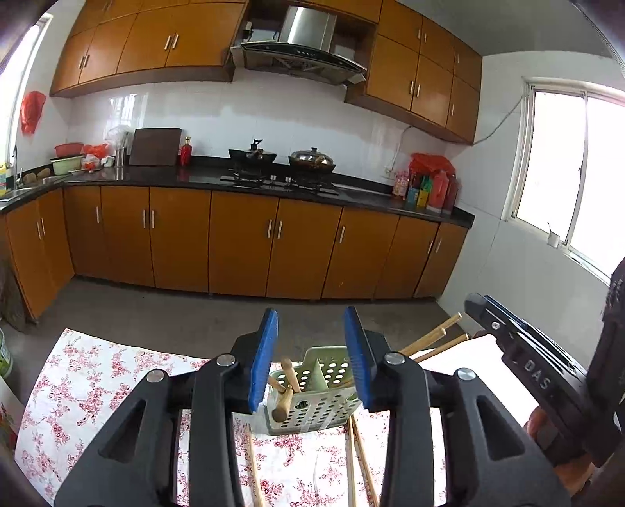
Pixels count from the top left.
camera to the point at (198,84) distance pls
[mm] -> Around 1322 mm.
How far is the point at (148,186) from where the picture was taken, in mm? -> 1074 mm from the camera.
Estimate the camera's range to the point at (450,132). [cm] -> It's about 153.3 cm away.
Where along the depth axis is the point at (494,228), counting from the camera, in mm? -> It's roughly 1452 mm from the lens.
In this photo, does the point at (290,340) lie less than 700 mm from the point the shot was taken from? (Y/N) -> N.
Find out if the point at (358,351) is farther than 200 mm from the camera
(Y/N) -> N.
